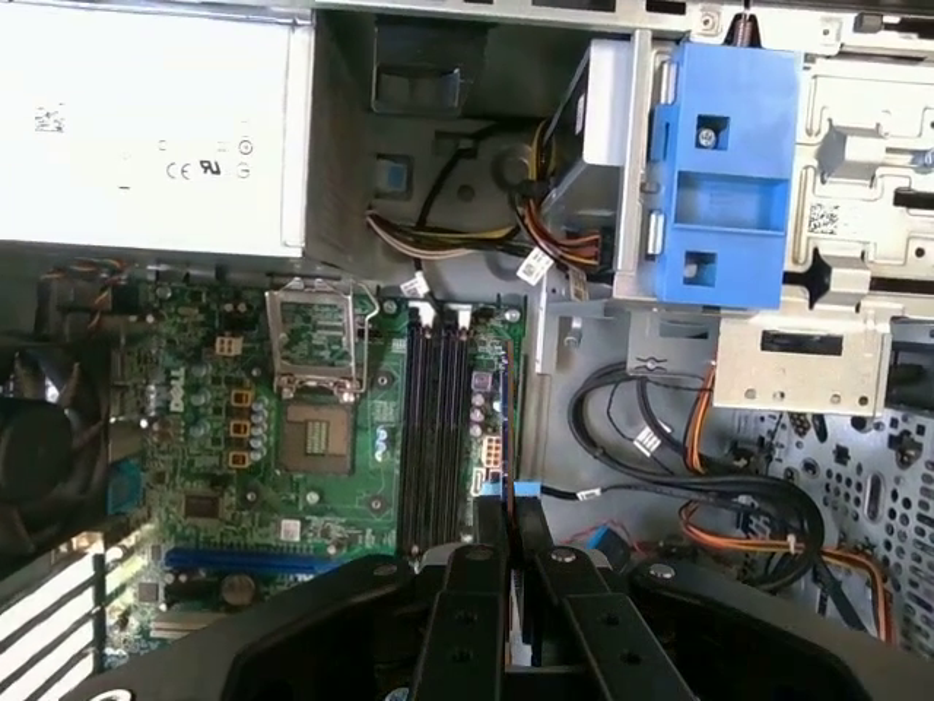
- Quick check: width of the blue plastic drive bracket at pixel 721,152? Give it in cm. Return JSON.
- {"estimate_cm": 4.2}
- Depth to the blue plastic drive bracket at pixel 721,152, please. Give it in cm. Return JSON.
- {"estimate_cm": 18.3}
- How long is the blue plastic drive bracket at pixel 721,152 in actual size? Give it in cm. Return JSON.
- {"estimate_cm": 8.1}
